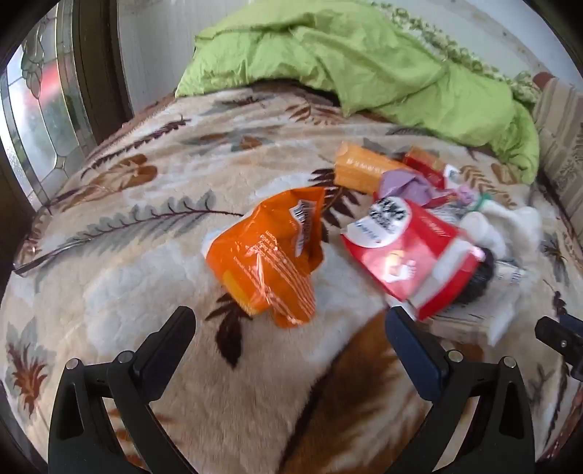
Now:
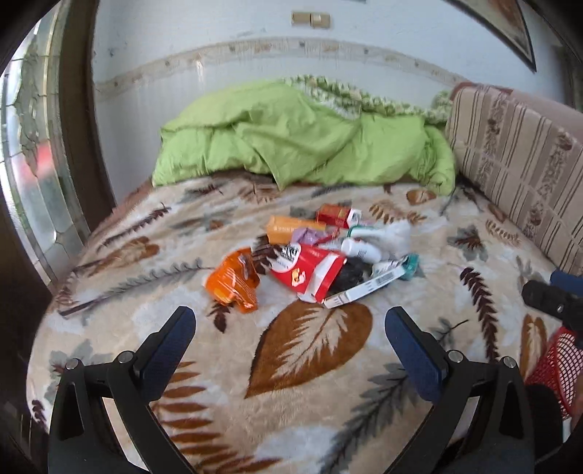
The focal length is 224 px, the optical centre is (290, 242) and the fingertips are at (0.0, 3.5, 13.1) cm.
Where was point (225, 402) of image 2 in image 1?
out of view
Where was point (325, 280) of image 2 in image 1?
[447, 287]
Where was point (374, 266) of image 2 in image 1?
[495, 268]
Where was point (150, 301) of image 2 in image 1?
[116, 265]
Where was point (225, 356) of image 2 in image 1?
[234, 420]
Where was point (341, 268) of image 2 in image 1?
[475, 271]
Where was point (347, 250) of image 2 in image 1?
[477, 234]
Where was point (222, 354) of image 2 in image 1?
[228, 414]
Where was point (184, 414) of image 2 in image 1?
out of view
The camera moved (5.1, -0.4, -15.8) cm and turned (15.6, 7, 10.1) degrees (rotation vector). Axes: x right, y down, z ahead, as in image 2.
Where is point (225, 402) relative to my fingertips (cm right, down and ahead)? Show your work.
Match in image 1: out of view, so can't triangulate
Estimated depth ~ 16.9 cm
Right of the camera ~ -6.3 cm
Down from the camera ~ 15.4 cm
Offset = (right, down, depth) - fingertips = (-6.3, 15.4, 16.9) - (0.0, 3.5, 13.1) = (-6.3, 11.9, 3.8) cm
If I closed now, would that point be between the fingertips? no
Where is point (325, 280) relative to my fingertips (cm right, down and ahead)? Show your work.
Match in image 1: (447, 287)
Lens distortion: too large to triangulate
Estimated depth ~ 27.9 cm
Right of the camera = (x - centre x) * depth / focal length = (325 - 290) * 27.9 / 224 = 4.4 cm
Down from the camera = (y - centre y) * depth / focal length = (280 - 242) * 27.9 / 224 = 4.7 cm
Offset = (right, down, depth) - fingertips = (4.4, 4.7, 27.9) - (0.0, 3.5, 13.1) = (4.4, 1.2, 14.8) cm
If I closed now, would that point be between the fingertips? no
